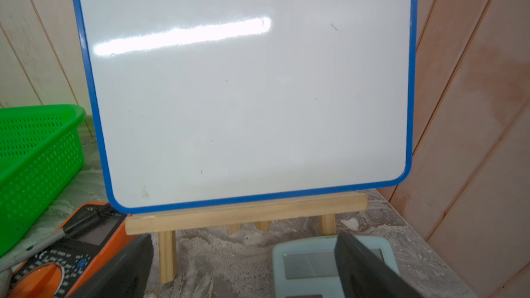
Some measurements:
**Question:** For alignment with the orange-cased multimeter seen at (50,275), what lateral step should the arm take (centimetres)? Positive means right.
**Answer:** -18.7

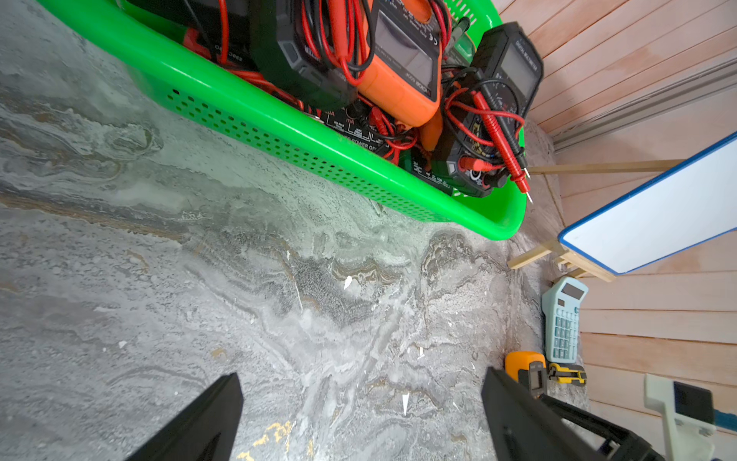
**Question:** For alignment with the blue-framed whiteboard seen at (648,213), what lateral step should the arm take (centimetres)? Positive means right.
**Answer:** 36.7

